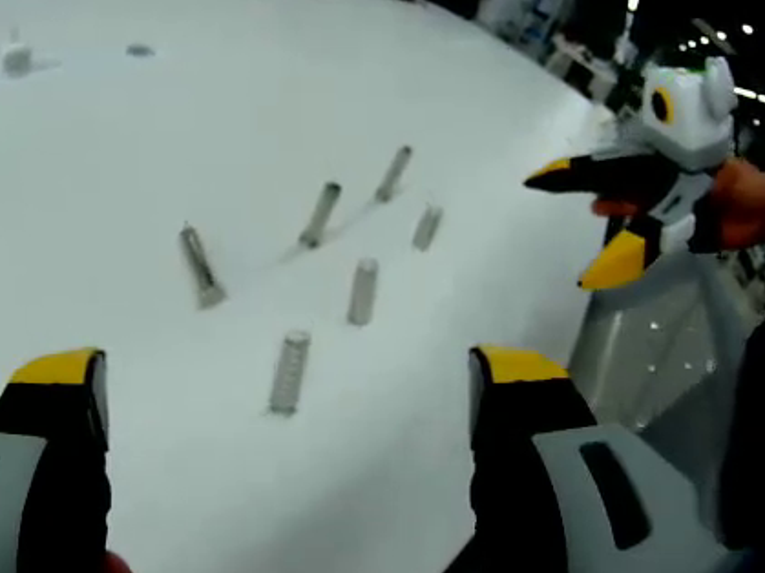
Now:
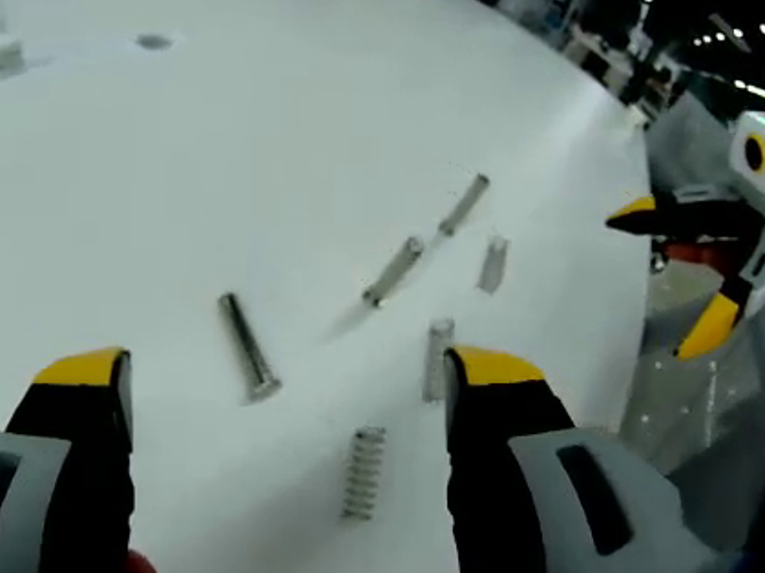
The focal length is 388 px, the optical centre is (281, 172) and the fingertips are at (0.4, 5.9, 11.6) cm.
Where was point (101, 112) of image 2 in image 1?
[98, 105]
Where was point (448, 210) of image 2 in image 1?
[382, 178]
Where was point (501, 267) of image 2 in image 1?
[433, 228]
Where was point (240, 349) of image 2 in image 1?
[197, 272]
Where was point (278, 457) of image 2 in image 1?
[220, 353]
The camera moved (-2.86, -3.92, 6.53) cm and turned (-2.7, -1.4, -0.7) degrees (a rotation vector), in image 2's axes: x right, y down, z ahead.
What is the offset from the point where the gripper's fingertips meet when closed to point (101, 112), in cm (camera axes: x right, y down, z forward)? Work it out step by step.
Same point in image 1: (98, 105)
Lens distortion: too large to triangulate
Estimated depth ≈ 30.2 cm
Right of the camera ≈ -15.3 cm
Down from the camera ≈ -5.2 cm
From the fingertips = (right, down, depth) − fingertips = (-15.3, -5.2, 30.2) − (0.4, 5.9, 11.6) = (-15.7, -11.1, 18.6) cm
Would the fingertips close on that exact spot? no
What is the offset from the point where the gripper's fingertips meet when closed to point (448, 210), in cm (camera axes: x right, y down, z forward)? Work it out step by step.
Same point in image 1: (382, 178)
Lens distortion: too large to triangulate
Estimated depth ≈ 31.8 cm
Right of the camera ≈ 14.6 cm
Down from the camera ≈ 3.3 cm
From the fingertips = (right, down, depth) − fingertips = (14.6, 3.3, 31.8) − (0.4, 5.9, 11.6) = (14.2, -2.6, 20.2) cm
Would the fingertips close on that exact spot? no
